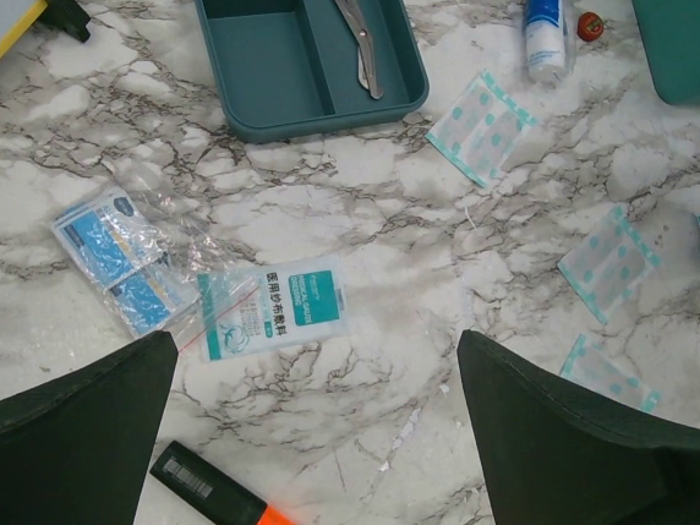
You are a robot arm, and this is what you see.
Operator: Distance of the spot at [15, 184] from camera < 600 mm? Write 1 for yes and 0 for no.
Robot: 1
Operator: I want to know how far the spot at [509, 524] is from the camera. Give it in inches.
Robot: about 4.2 in
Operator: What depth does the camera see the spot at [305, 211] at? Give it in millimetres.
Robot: about 354 mm
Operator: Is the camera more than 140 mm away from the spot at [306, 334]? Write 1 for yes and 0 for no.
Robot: 1
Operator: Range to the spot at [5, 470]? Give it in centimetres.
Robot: about 7.1 cm
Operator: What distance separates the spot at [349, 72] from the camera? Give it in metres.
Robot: about 0.385 m
